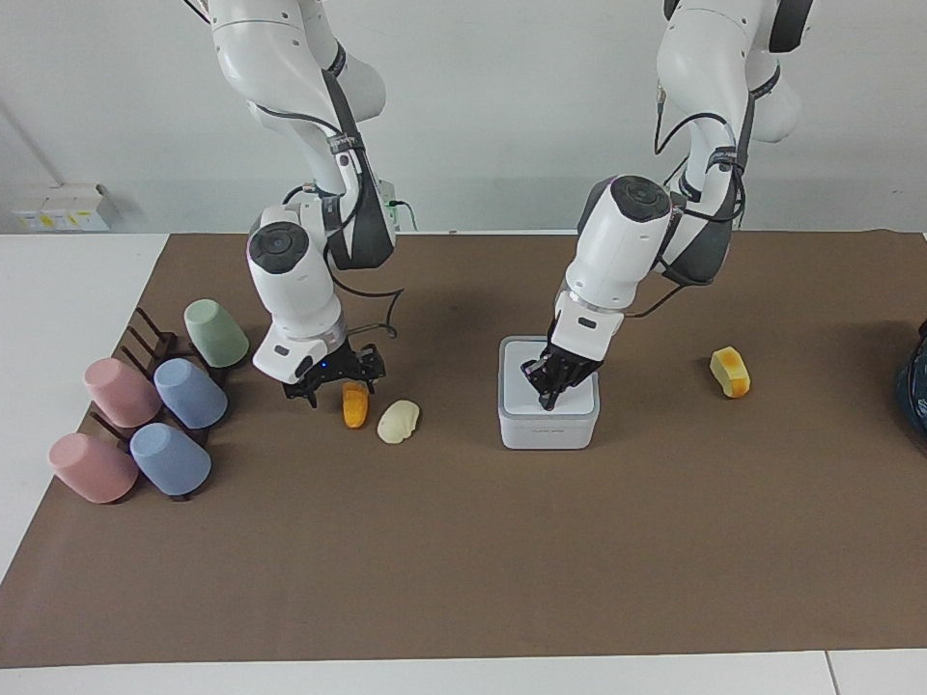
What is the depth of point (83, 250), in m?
1.184
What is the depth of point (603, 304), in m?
0.682
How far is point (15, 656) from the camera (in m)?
0.764
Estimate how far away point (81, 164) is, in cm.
177.9
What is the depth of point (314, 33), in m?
0.964
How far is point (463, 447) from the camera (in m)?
0.956
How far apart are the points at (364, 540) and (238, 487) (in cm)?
22.0
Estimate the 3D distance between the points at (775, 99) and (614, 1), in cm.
62.4
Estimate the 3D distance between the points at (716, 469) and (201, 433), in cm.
81.8
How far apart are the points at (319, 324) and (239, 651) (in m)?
0.440
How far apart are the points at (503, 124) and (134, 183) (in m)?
1.171
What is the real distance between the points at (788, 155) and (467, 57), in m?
1.042
